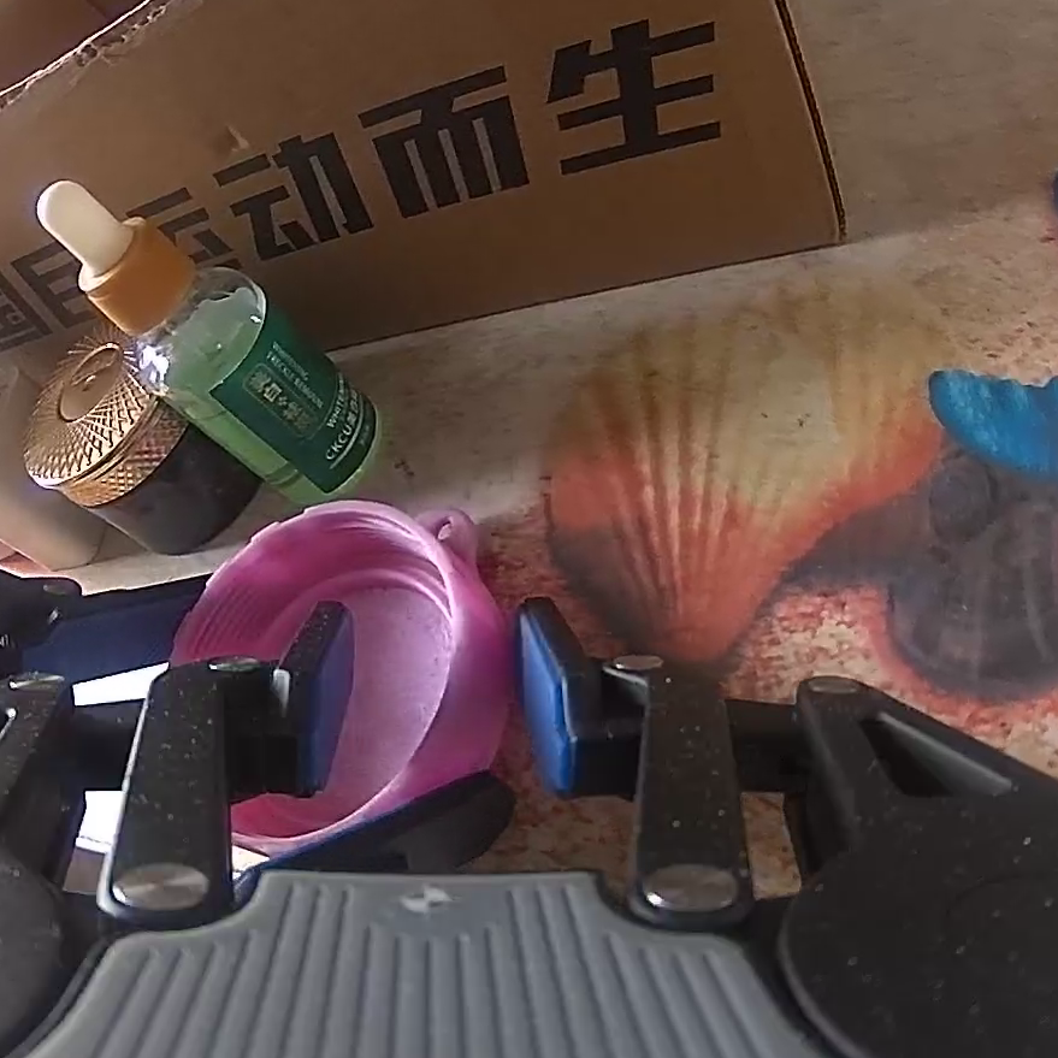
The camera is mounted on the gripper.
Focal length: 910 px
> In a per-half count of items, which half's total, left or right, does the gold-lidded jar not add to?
Right
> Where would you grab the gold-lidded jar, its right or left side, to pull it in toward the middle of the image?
Right
